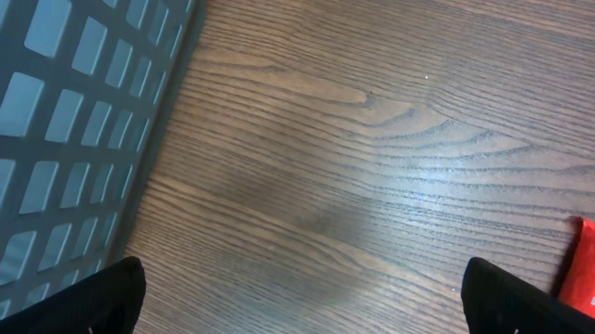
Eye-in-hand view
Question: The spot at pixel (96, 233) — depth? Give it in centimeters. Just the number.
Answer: 20.1

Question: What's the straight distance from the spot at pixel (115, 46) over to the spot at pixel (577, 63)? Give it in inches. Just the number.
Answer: 12.9

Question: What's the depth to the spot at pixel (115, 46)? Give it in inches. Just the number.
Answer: 6.4

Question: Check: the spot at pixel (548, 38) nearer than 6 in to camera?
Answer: Nope.

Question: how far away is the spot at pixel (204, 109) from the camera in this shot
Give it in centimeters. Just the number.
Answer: 26.4

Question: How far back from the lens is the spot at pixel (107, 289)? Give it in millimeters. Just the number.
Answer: 76

